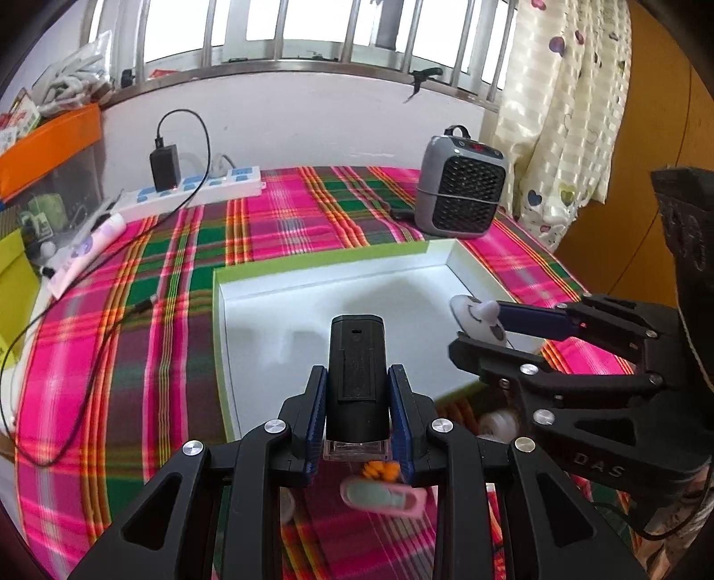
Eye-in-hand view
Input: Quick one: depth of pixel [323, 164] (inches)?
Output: Close to 21.1 inches.
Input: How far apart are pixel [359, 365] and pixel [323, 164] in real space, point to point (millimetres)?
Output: My estimate is 539 millimetres.
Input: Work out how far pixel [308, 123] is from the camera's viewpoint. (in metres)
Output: Looks like 0.462 metres.
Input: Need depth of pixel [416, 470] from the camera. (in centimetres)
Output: 6.4 centimetres, roughly.
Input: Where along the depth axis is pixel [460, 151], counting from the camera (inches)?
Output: The camera is 10.1 inches from pixel [460, 151].
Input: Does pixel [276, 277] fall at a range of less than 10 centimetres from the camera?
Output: no
